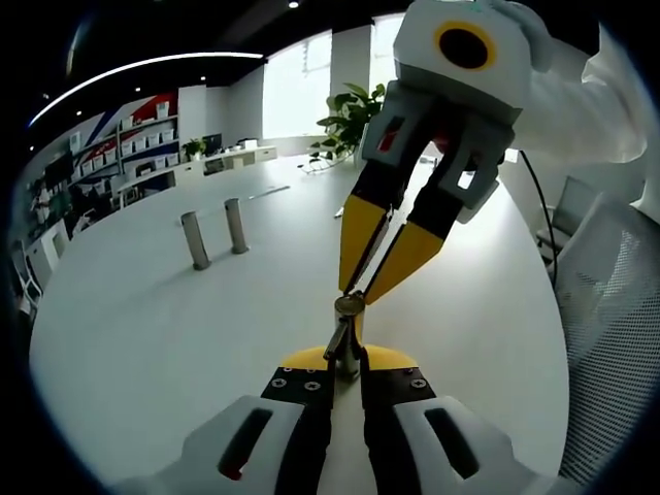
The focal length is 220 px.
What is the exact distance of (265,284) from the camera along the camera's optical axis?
20.2 cm

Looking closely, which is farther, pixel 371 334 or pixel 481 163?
pixel 371 334

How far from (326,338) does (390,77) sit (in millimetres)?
2811

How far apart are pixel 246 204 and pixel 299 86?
3.498m

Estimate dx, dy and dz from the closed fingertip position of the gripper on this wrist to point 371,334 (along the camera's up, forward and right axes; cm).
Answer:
(-0.4, 3.9, 1.7)

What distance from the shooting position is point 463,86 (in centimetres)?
7.6

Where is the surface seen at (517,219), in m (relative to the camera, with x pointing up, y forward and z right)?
(0.081, 0.410, 0.428)

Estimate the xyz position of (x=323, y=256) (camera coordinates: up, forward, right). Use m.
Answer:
(-0.005, 0.249, -0.023)

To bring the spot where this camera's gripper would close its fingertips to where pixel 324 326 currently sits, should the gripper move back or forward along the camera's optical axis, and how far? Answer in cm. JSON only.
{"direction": "forward", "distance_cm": 4.6}

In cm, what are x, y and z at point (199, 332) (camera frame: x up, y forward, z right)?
(-6.6, 14.2, -11.9)

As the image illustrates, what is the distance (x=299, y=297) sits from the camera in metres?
0.189

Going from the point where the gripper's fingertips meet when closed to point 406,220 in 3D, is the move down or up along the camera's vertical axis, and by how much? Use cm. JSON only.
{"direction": "up", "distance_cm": 7.4}

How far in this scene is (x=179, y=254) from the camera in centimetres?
24.2

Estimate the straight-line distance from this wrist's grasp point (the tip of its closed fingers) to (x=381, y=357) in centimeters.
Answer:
2.9

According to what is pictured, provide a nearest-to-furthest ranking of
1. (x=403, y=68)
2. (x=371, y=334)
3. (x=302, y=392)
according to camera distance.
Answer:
(x=302, y=392) → (x=403, y=68) → (x=371, y=334)

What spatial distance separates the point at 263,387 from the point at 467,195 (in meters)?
0.161

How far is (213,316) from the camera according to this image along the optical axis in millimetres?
160

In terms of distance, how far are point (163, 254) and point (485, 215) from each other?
2.009 feet

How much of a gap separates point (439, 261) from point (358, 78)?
286.2 centimetres

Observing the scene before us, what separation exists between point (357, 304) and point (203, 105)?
5.720 meters

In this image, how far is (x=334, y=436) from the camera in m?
0.088

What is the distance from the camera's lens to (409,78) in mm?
93

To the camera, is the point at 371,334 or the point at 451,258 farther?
the point at 451,258

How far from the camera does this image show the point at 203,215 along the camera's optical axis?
1.220 ft

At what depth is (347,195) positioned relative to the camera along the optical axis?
46.6 cm

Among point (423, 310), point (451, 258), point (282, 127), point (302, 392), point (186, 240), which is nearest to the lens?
point (302, 392)
